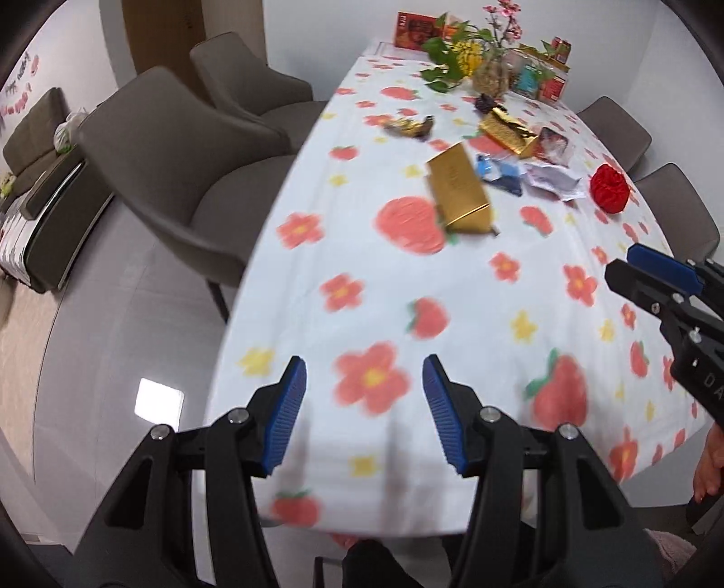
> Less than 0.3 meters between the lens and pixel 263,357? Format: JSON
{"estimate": true}
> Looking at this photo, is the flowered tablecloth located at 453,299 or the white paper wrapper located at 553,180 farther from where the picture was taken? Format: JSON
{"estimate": "white paper wrapper"}
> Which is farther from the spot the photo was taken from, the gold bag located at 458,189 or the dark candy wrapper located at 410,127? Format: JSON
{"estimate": "dark candy wrapper"}
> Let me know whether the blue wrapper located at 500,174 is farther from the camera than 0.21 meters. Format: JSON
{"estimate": true}
